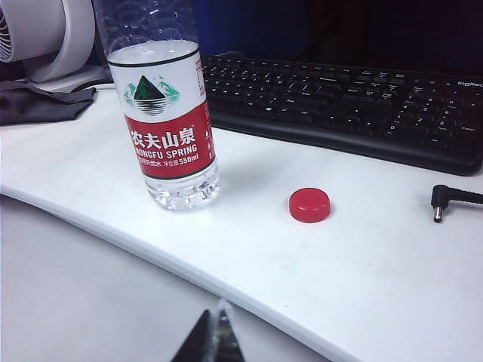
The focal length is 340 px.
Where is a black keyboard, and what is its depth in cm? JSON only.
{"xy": [411, 118], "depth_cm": 33.1}
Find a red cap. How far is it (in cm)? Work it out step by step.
Pixel: (309, 203)
Opposite edges: (289, 205), (329, 205)
Size in pixels = 329 − 289 = 40 px
True size ≈ 3.1 cm
Distance = focal length × true size ÷ size in pixels = 340 × 3.1 ÷ 40 = 26.4 cm
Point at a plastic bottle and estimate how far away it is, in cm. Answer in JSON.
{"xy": [148, 35], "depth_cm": 21.3}
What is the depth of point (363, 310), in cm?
20.0
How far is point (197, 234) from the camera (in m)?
0.267
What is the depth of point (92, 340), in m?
0.215
